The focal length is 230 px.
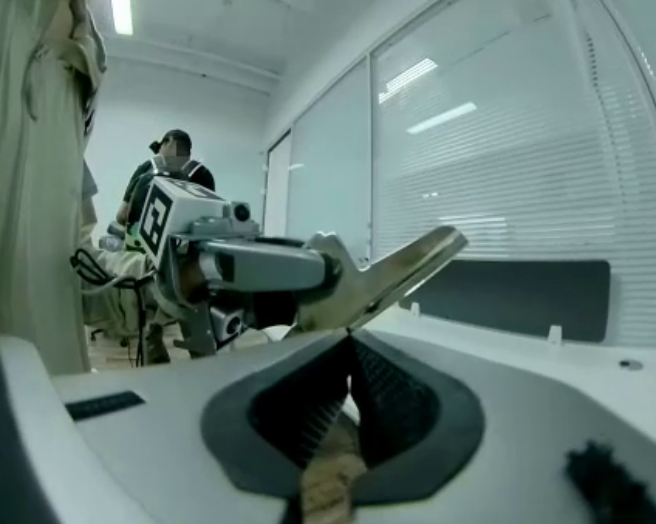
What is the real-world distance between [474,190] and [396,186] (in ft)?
1.208

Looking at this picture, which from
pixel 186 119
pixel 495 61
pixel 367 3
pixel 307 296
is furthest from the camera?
pixel 186 119

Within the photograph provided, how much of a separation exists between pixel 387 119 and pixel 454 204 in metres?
0.575

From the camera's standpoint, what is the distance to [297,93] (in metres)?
1.783

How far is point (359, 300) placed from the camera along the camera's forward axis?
14.2 centimetres

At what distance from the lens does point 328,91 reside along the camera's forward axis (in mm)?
1398

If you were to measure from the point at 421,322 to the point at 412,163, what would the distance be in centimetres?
67.8

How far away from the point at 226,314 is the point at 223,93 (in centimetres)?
296.5

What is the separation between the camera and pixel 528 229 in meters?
0.576

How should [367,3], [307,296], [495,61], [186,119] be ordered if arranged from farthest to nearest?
[186,119]
[367,3]
[495,61]
[307,296]

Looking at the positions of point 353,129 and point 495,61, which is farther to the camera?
point 353,129

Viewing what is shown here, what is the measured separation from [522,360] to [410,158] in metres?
0.888

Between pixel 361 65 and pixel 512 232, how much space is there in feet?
4.257

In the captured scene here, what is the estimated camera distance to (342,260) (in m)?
0.155

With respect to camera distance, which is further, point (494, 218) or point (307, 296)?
point (494, 218)

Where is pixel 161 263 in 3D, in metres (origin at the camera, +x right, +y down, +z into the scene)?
(-0.138, 0.006, 0.178)

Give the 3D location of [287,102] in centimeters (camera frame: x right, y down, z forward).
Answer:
(-44.3, -154.9, 195.9)

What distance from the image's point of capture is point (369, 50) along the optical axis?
1.014 metres

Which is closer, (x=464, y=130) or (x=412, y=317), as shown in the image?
(x=464, y=130)

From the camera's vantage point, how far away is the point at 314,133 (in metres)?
1.562

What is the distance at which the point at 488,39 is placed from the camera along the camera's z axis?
51.8 centimetres

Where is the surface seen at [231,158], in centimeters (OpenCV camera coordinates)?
(-109.4, -109.8, 232.8)

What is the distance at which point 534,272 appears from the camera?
0.568 metres
